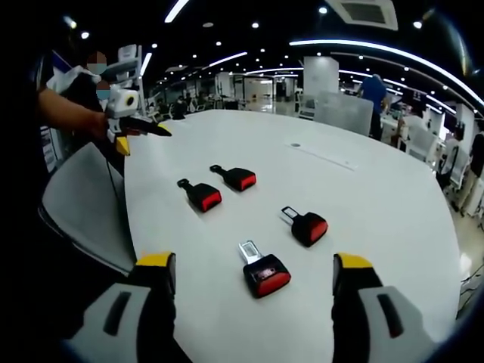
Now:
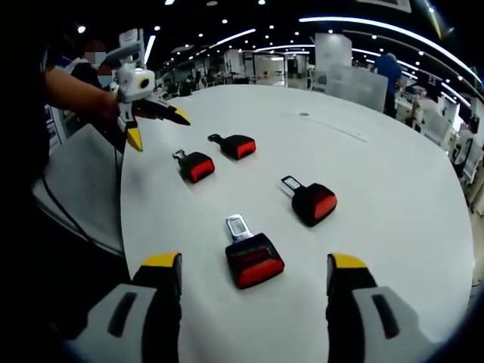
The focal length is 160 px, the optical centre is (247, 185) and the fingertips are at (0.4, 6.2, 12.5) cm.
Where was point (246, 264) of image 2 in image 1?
[260, 278]
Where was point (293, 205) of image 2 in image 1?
[293, 231]
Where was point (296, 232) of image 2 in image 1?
[296, 252]
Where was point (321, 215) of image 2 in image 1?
[316, 237]
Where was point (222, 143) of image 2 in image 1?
[225, 175]
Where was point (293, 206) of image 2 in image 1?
[292, 231]
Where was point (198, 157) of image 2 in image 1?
[205, 189]
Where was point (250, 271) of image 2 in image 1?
[264, 283]
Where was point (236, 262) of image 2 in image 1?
[252, 277]
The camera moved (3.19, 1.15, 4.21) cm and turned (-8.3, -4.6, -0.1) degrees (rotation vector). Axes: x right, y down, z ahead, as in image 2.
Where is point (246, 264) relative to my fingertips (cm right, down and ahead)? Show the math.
Match in image 1: (260, 278)
Lens distortion: too large to triangulate
Estimated depth ≈ 13.5 cm
Right of the camera ≈ -0.1 cm
Down from the camera ≈ 7.3 cm
From the fingertips = (right, down, depth) - fingertips = (-0.1, 7.3, 13.5) - (0.4, 6.2, 12.5) = (-0.5, 1.1, 1.0) cm
Would the fingertips close on that exact spot? maybe
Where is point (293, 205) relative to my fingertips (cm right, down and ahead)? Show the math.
Match in image 1: (293, 231)
Lens distortion: too large to triangulate
Estimated depth ≈ 20.4 cm
Right of the camera ≈ 6.1 cm
Down from the camera ≈ 2.6 cm
From the fingertips = (right, down, depth) - fingertips = (6.1, 2.6, 20.4) - (0.4, 6.2, 12.5) = (5.7, -3.6, 7.9) cm
Would the fingertips close on that exact spot? no
